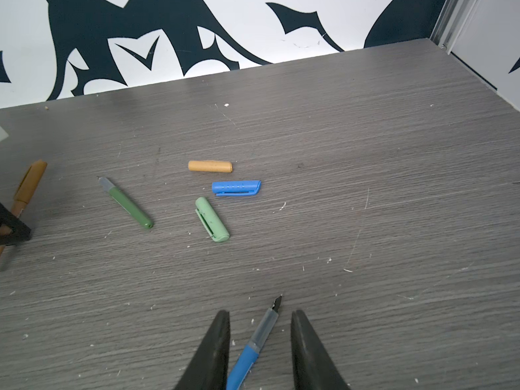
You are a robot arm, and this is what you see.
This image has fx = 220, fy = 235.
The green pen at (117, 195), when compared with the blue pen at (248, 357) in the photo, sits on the left.
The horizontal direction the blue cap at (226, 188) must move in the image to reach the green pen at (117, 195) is left.
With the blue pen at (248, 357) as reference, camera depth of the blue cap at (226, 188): farther.
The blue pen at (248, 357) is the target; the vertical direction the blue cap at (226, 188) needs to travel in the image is down.
